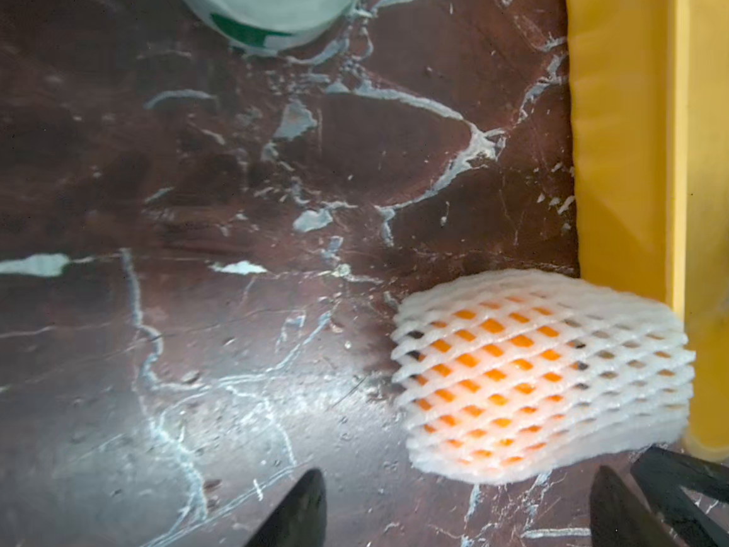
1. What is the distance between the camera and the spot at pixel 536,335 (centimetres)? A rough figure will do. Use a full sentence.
The z-distance from the camera to the spot at pixel 536,335 is 13 cm.
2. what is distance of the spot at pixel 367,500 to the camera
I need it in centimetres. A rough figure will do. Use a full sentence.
The distance from the camera to the spot at pixel 367,500 is 19 cm.
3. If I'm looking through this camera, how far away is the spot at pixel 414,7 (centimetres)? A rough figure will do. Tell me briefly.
The spot at pixel 414,7 sits 15 cm from the camera.
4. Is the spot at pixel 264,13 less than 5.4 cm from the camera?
nope
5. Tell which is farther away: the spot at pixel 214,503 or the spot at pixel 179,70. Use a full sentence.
When the spot at pixel 214,503 and the spot at pixel 179,70 are compared by camera distance, the farther is the spot at pixel 214,503.
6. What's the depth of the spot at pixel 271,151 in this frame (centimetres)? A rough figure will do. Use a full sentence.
The camera is separated from the spot at pixel 271,151 by 15 cm.
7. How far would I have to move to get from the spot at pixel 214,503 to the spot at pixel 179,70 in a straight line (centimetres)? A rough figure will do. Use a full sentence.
The direct distance between the spot at pixel 214,503 and the spot at pixel 179,70 works out to 14 cm.
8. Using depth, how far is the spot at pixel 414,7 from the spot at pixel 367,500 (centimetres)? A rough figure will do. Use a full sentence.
The 3D distance between the spot at pixel 414,7 and the spot at pixel 367,500 comes to 19 cm.
